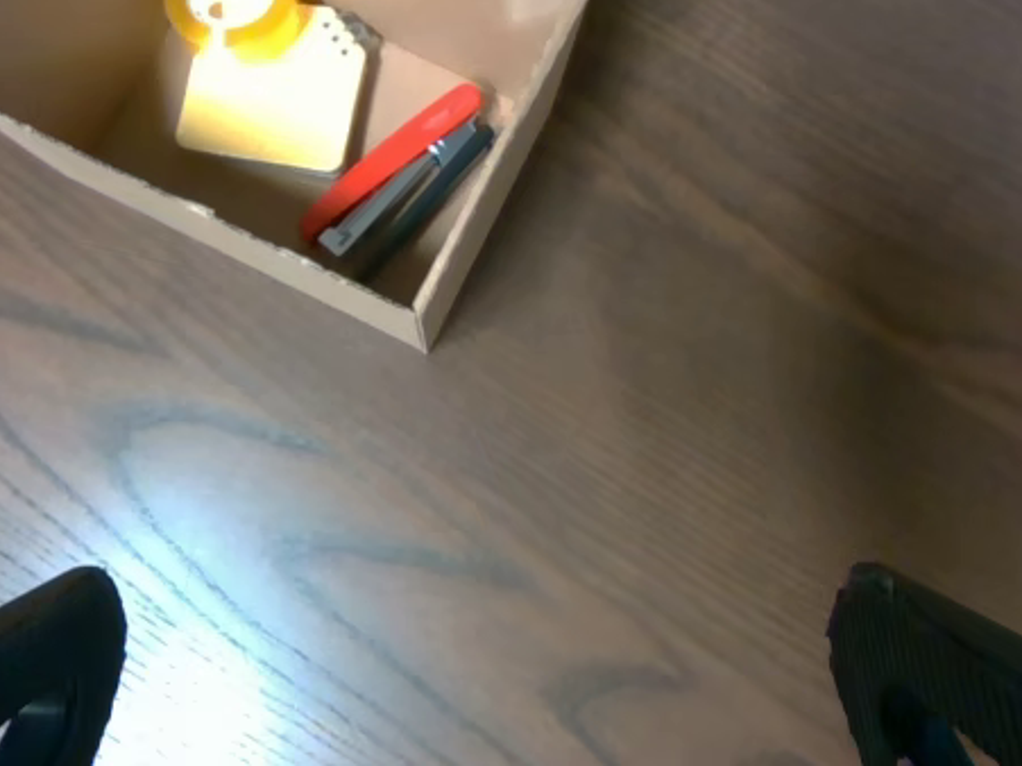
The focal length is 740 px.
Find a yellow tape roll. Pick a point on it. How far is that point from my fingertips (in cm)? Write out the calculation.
Where the fingertips would meet: at (467, 625), depth ≈ 9.5 cm
Yellow tape roll: at (232, 5), depth ≈ 33.1 cm
Ahead = object depth - fingertip depth = 33.1 - 9.5 = 23.6 cm
Right of the fingertips ≈ -10.7 cm
Down from the fingertips ≈ -19.3 cm
Straight-line distance = sqrt(ahead^2 + right^2 + down^2) = sqrt(23.6^2 + (-10.7)^2 + (-19.3)^2) = 32.3 cm
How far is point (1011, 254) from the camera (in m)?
0.357
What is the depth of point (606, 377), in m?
0.343
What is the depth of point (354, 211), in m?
0.327
